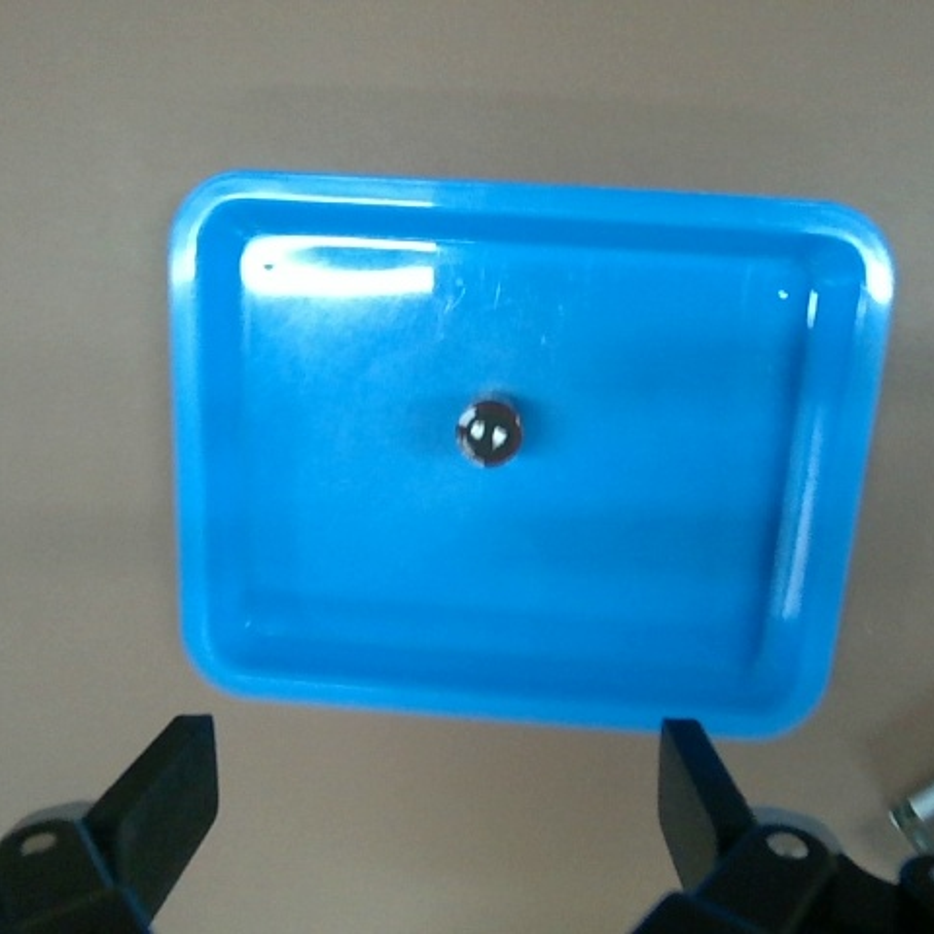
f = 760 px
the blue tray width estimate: 33.5cm.
